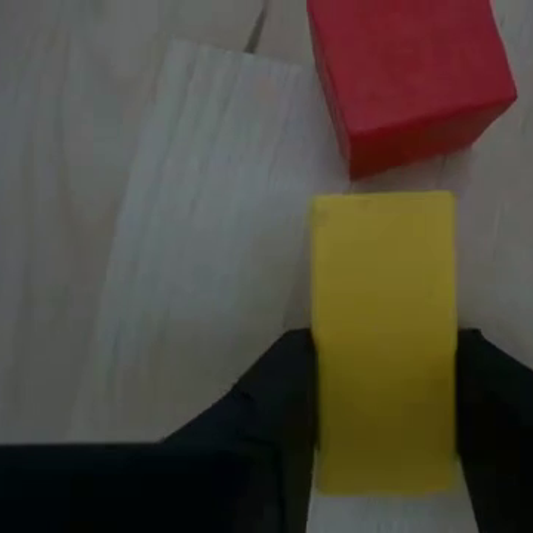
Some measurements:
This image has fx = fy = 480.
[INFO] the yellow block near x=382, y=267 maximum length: 5.4cm
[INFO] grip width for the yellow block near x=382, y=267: 2.5cm
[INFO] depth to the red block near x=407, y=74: 7.0cm
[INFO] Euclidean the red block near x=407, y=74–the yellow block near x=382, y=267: 3.2cm
